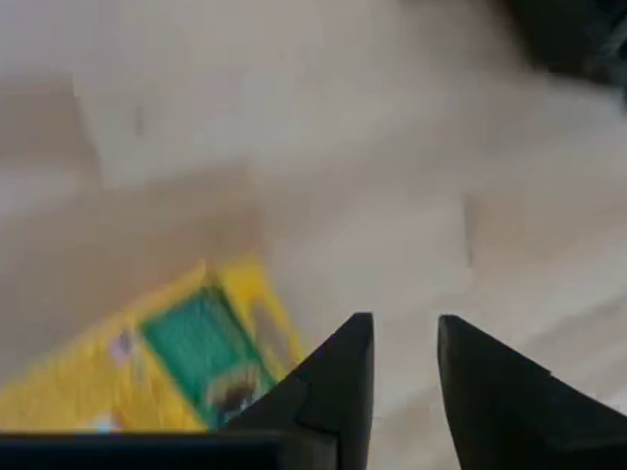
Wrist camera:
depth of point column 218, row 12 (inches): 7.1
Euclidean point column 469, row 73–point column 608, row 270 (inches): 5.9
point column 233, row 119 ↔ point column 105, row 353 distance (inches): 3.9
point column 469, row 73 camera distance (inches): 8.5
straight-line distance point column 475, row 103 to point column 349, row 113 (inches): 2.5
